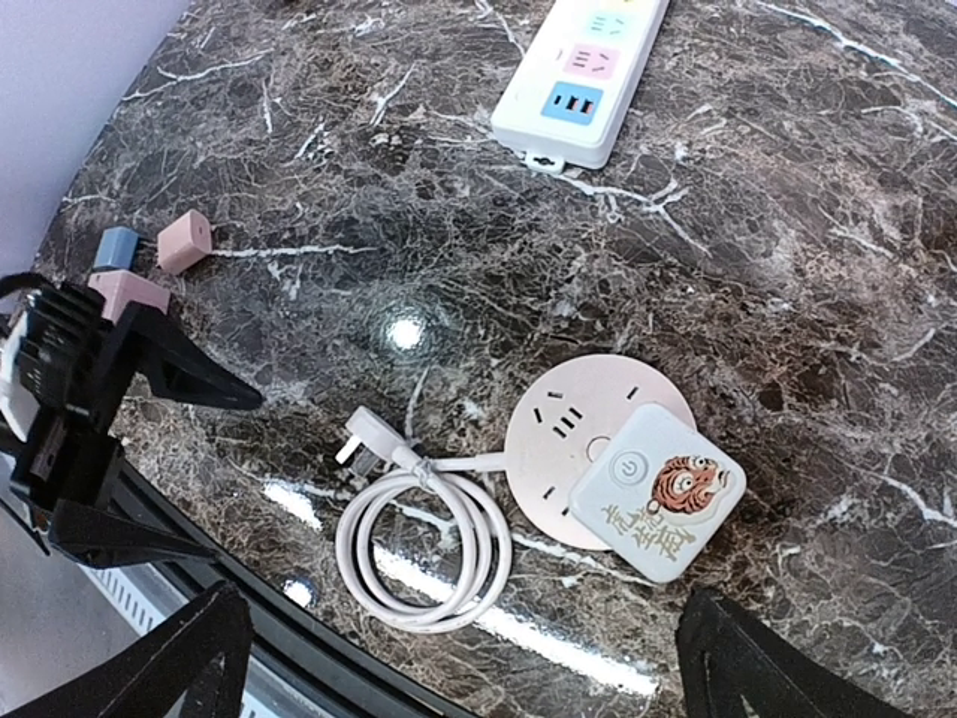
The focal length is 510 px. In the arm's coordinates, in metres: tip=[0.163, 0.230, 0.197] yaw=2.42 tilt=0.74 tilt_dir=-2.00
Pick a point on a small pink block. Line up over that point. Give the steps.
Small pink block: pixel (184, 243)
Where the gripper would land: (556, 537)
Offset right in the image ≈ -0.285 m
Offset up in the image ≈ 0.217 m
Image right, in the arm's axes = (cos(yaw), sin(yaw)) = (cos(2.42), sin(2.42)) = (-0.751, 0.661)
Image up, in the arm's axes = (-sin(yaw), cos(yaw)) = (-0.661, -0.751)
Move = offset right × image right + offset up × image up = -0.285 × (-0.751, 0.661) + 0.217 × (-0.661, -0.751) = (0.071, -0.351) m
Target = tip + move = (0.163, 0.230) + (0.071, -0.351) = (0.234, -0.121) m
Length of the move = √(0.071² + (-0.351)²) = 0.358 m
Lined up already (within 0.02 m)? 0.358 ≥ 0.02, so no
